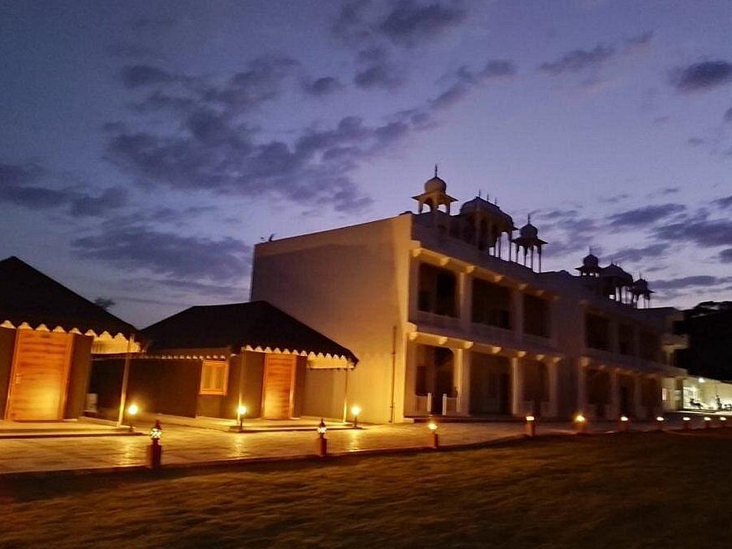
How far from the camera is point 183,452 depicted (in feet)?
41.1

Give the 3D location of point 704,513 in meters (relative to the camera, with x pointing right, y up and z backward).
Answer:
(4.54, -3.21, -8.21)

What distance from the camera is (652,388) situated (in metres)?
48.6

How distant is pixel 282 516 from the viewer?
7536 millimetres

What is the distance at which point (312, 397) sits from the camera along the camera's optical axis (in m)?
26.2

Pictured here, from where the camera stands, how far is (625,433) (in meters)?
24.7

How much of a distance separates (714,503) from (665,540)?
9.52 feet

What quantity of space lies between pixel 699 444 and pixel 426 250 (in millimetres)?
11585

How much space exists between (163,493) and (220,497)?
2.62 feet

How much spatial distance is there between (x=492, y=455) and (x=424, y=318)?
10820mm

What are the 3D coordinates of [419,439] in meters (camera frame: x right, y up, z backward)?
(1.50, -4.61, -17.35)

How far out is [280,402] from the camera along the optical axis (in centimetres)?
2175

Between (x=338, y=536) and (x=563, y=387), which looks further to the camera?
(x=563, y=387)

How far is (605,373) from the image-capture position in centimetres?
4088

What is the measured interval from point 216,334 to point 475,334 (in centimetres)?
1248

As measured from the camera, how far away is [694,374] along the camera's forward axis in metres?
70.4

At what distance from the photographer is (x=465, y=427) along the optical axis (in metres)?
22.8

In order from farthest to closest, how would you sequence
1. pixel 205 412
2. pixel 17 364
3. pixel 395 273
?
pixel 395 273
pixel 205 412
pixel 17 364

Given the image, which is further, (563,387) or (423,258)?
(563,387)

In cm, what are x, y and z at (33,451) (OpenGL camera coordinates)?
(-619, -330, -1179)

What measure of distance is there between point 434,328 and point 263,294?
8.92m

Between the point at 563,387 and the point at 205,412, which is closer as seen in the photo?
the point at 205,412

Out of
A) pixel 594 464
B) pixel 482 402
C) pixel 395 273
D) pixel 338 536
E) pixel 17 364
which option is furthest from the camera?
pixel 482 402
